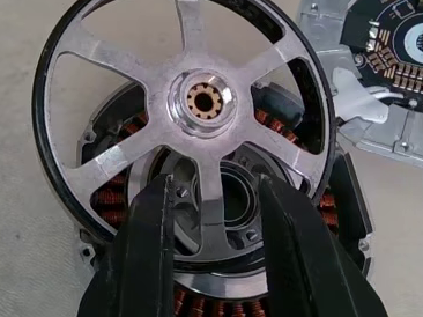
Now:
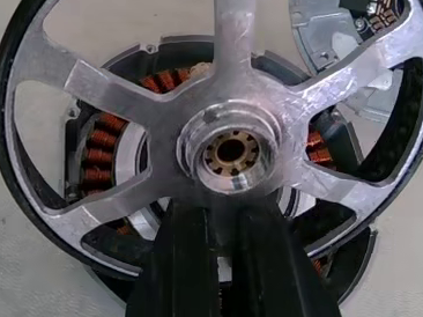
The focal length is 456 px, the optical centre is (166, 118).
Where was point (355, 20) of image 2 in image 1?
[354, 56]
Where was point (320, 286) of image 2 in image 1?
on the gripper
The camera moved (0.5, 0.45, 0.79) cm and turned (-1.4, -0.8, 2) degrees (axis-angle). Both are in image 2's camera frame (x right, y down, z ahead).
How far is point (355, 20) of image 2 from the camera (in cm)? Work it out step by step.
Same point in image 1: (354, 56)
Lens distortion: small
Corrected for the turn = (354, 56) rotated by (1.4, 0.8, -2) degrees = (360, 38)
Parallax in y = 38 - 20 = 18 px
Pixels from centre = 38 - 118 = -80 px
Depth = (focal length * move down - pixels from centre * move ahead) / parallax = (456 * 0.45 - (-80) * 0.79) / 18 = (205.2 - (-63.2)) / 18 = 268.4 / 18 = 14.9 cm
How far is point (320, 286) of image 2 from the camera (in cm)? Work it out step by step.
Same point in image 1: it moves with the camera, so can't triangulate
Depth by eye ≈ 6.7 cm
